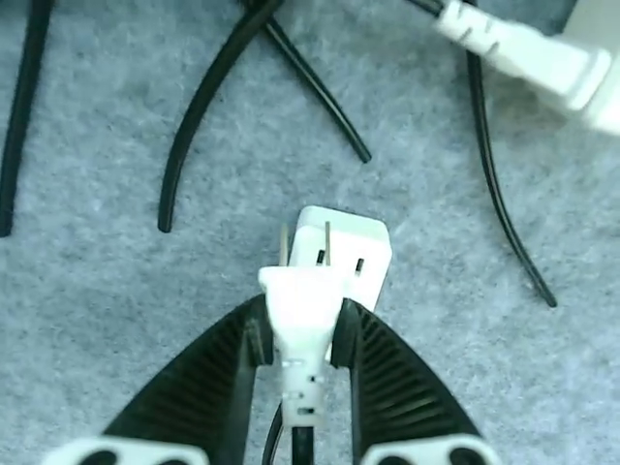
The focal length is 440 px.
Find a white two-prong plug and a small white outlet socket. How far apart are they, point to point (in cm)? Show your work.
White two-prong plug: pixel (298, 290), depth ≈ 12.0 cm
Small white outlet socket: pixel (350, 244), depth ≈ 12.9 cm
Gap in the image plane ≈ 1.9 cm
Depth gap = 12.9 - 12.0 = 0.9 cm
Straight-line distance = √(gap in the image plane² + depth gap²) = √(1.9² + 0.9²) = 2.1 cm
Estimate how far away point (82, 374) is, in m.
0.175
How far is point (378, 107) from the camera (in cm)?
12.5
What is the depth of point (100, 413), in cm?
18.5
